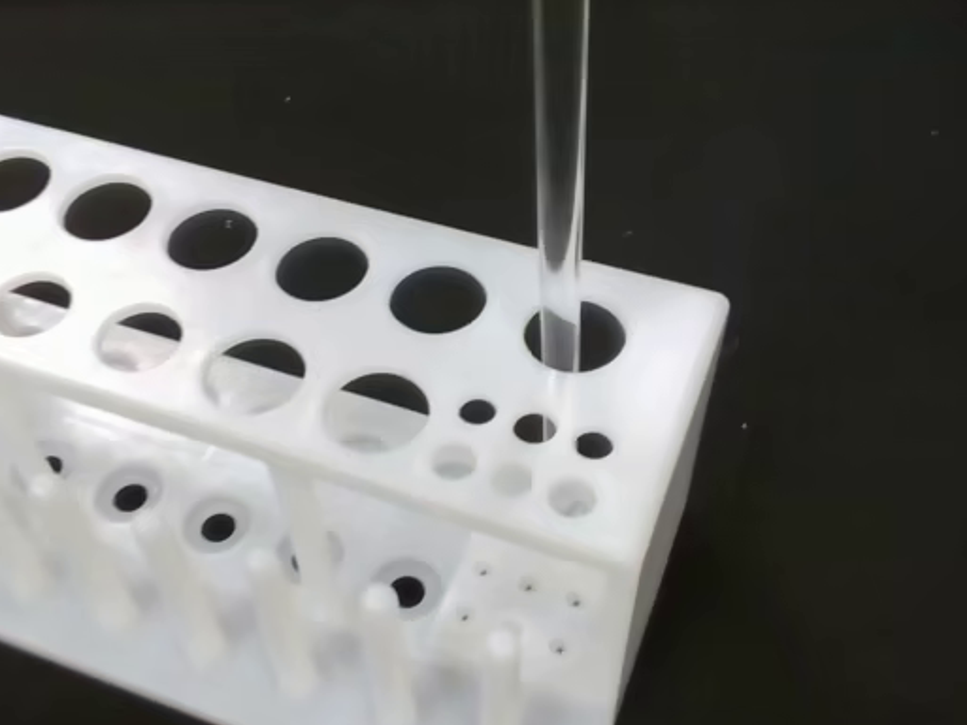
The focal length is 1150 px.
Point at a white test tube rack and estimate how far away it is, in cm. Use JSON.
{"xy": [279, 449], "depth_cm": 23.1}
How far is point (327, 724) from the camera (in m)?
0.28
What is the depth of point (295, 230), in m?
0.27
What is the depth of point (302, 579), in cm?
27.9
